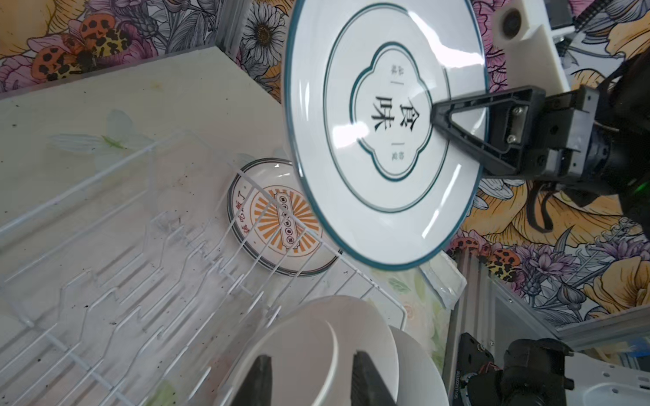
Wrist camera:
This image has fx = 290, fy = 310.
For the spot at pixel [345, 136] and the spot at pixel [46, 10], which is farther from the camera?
The spot at pixel [46, 10].
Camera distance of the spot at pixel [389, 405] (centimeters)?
7.1 centimetres.
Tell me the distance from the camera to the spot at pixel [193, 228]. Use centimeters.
38.8 centimetres.
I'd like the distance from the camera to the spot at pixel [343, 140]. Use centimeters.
17.7 centimetres.
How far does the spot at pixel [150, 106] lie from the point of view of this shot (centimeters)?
46.2 centimetres.
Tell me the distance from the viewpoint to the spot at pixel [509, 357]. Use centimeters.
39.8 centimetres.
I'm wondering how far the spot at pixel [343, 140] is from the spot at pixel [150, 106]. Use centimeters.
42.3 centimetres.
